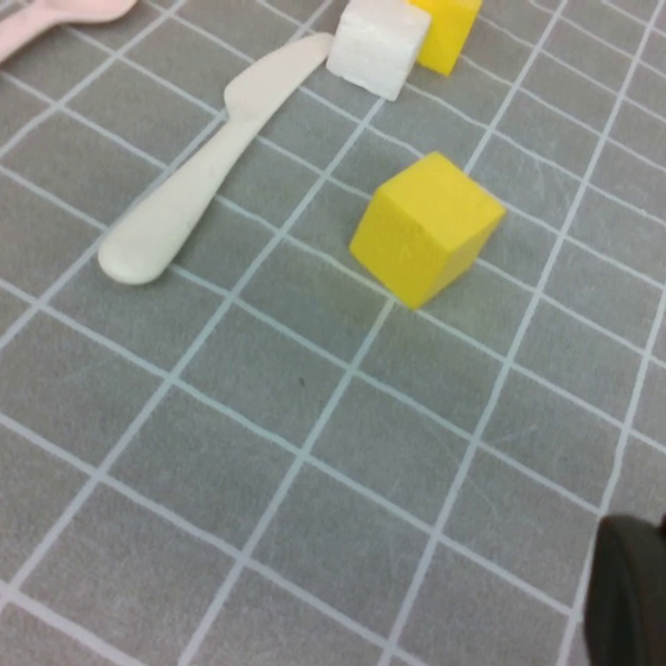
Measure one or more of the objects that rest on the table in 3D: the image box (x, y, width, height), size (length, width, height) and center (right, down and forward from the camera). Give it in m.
1. yellow cube: [350, 153, 156, 155]; [0.038, 0.035, 0.036]; [0.033, -0.035, 0.310] m

